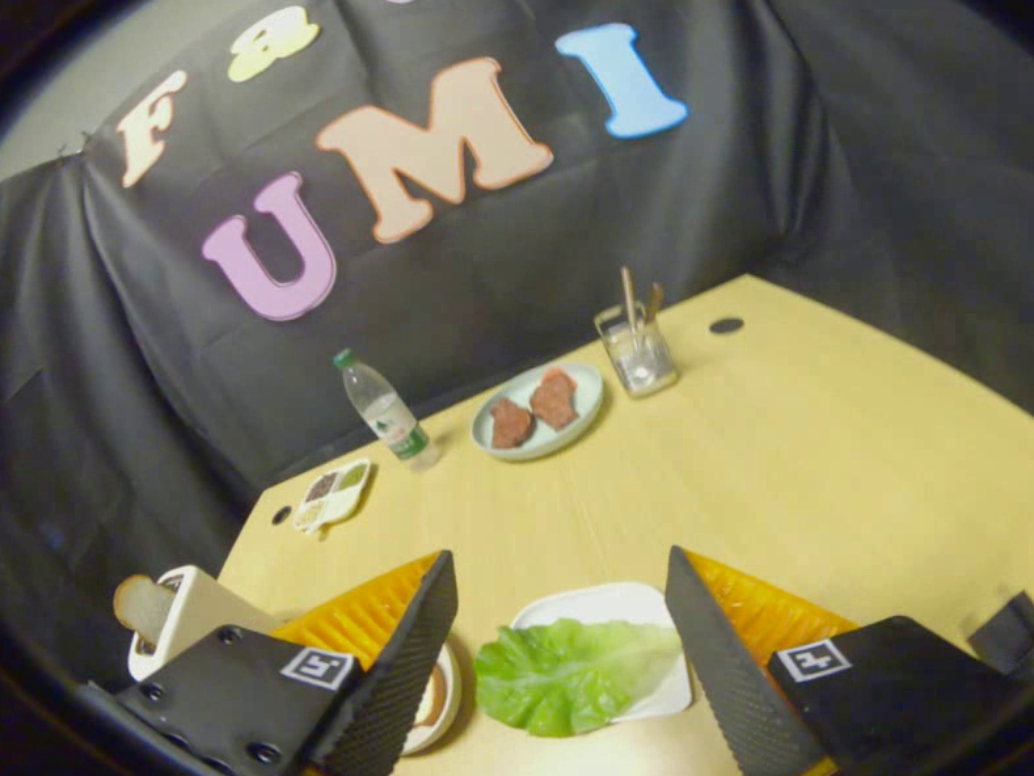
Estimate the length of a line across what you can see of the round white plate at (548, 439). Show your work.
True size ≈ 21.2 cm
Opposite edges: (475, 443), (602, 380)
Size in the image = √((602 − 475)² + (443 − 380)²) = 142 px
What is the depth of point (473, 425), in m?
0.631
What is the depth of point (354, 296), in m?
0.788
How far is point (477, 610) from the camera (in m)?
0.354
